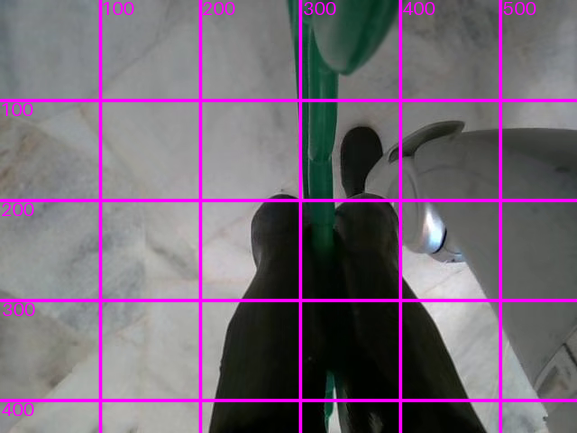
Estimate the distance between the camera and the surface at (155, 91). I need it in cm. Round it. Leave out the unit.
57
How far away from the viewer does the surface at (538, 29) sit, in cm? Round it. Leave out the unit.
53
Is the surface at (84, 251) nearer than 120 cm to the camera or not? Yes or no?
Yes
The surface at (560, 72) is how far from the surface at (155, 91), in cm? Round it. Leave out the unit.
62
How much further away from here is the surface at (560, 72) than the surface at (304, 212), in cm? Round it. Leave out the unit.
45
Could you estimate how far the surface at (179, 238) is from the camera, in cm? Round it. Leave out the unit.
64
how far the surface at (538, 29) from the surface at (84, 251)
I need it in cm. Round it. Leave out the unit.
82
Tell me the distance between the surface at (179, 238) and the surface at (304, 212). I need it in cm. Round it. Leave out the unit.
58
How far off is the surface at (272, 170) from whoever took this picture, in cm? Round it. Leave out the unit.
59
